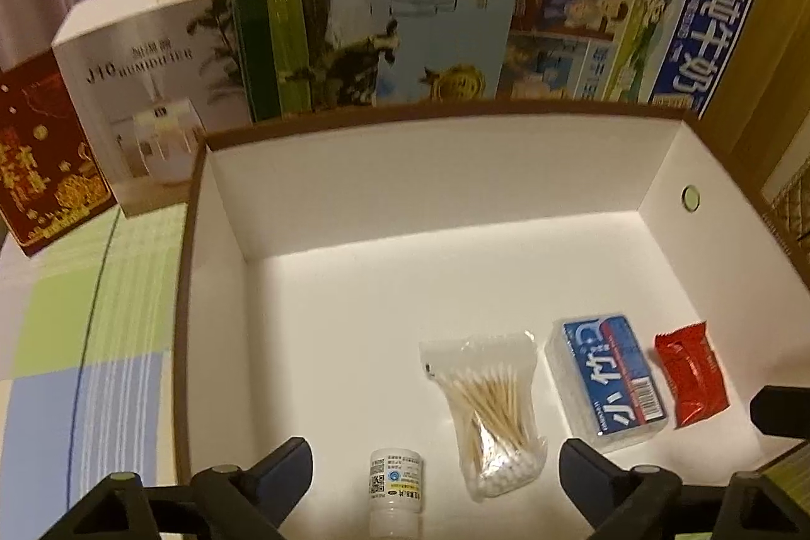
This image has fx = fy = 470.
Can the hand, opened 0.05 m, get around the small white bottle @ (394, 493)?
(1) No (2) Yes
(2) Yes
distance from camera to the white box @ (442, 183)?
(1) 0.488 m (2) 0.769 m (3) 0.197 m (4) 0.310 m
(4) 0.310 m
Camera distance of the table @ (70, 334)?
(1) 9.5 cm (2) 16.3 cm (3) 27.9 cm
(3) 27.9 cm
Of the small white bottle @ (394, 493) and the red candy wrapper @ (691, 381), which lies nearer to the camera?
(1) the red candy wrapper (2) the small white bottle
(2) the small white bottle
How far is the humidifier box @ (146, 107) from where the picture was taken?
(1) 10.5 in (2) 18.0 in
(1) 10.5 in
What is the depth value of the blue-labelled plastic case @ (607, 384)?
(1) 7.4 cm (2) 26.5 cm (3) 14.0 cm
(2) 26.5 cm
